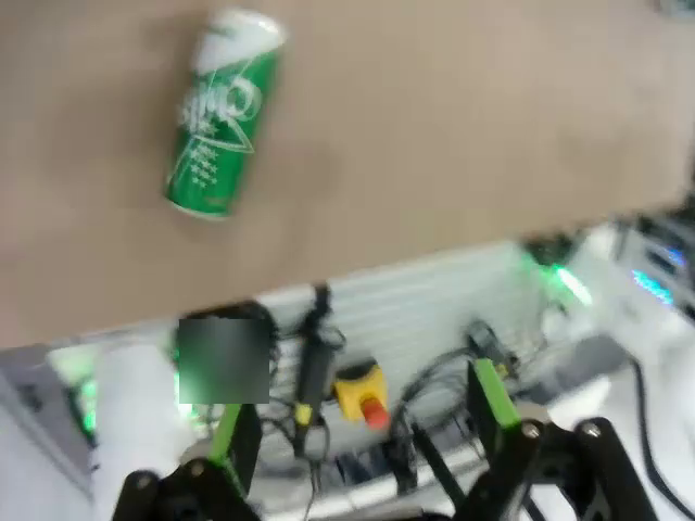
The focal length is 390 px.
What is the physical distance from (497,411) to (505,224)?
0.358 meters

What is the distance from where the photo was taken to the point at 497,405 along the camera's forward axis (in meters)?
0.107

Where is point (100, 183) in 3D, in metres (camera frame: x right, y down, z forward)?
(-0.190, -0.063, 0.253)

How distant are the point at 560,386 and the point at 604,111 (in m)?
0.785

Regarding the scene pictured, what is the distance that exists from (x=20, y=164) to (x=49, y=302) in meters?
0.127

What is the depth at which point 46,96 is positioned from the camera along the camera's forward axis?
0.202 metres

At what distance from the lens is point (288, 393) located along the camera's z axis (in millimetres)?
606

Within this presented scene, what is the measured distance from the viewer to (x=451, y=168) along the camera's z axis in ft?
1.185

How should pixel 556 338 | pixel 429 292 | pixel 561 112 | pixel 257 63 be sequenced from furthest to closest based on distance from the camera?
1. pixel 556 338
2. pixel 429 292
3. pixel 561 112
4. pixel 257 63

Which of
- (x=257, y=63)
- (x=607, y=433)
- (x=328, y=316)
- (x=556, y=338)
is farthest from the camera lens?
(x=556, y=338)

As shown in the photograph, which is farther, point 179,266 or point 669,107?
point 669,107

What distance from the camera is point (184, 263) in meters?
0.312

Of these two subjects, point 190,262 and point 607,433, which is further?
point 190,262

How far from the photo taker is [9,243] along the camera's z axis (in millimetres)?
239

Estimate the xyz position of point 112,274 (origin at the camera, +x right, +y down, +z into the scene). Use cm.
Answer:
(-20.1, 0.6, 29.1)

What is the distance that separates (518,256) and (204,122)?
60.6 cm

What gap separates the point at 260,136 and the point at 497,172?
0.244m

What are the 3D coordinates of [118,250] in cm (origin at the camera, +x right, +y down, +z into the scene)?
(-19.0, -1.4, 28.4)

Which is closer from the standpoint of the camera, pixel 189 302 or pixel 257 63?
pixel 257 63

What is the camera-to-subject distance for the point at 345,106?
0.297 m

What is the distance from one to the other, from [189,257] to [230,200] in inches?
3.27

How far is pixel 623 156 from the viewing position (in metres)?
0.453

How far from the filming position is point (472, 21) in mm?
292
